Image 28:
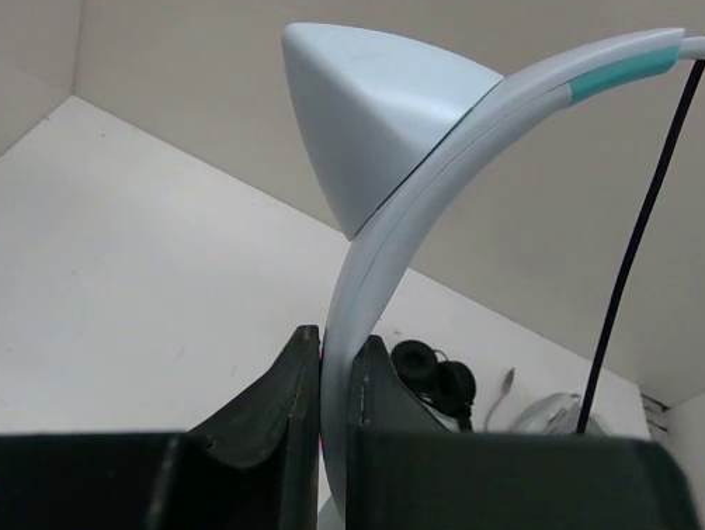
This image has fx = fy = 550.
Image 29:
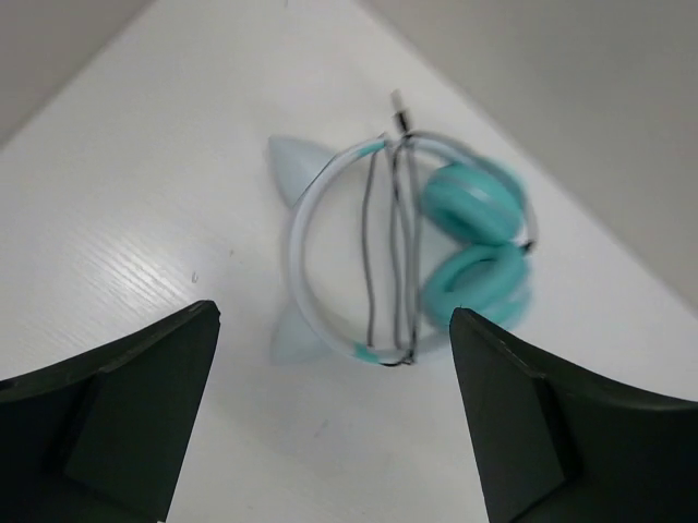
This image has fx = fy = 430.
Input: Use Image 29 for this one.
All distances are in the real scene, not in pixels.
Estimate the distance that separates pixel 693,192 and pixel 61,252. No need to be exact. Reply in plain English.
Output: It's about 0.48 metres.
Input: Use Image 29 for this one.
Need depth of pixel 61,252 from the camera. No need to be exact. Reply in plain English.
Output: Pixel 61,252 sits about 0.30 metres away.
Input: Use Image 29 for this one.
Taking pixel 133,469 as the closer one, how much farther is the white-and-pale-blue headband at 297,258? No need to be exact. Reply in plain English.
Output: 0.25 metres farther.
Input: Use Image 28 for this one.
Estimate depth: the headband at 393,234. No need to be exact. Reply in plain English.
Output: Roughly 0.13 metres from the viewpoint.
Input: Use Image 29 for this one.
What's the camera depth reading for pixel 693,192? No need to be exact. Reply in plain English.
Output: Somewhere near 0.34 metres.
